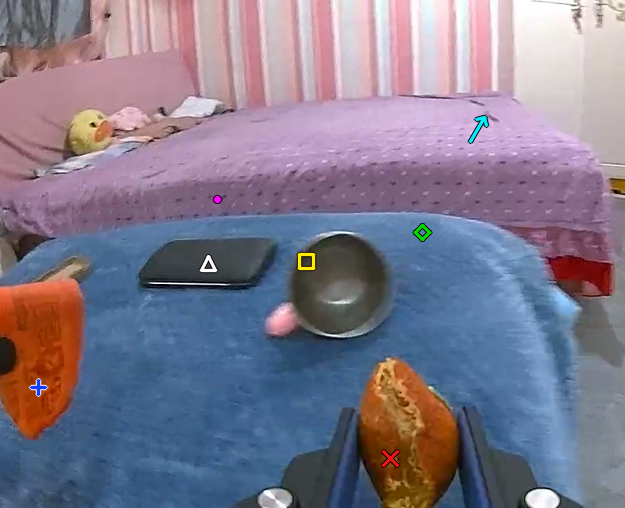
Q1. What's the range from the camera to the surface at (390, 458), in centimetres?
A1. 9.5 cm

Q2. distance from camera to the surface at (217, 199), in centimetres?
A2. 115.6 cm

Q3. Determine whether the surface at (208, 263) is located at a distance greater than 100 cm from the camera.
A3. no

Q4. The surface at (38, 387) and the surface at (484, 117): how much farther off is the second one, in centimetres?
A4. 123.5 cm

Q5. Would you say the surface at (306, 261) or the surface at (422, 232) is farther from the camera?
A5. the surface at (422, 232)

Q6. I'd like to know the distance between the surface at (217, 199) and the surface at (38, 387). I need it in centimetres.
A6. 98.6 cm

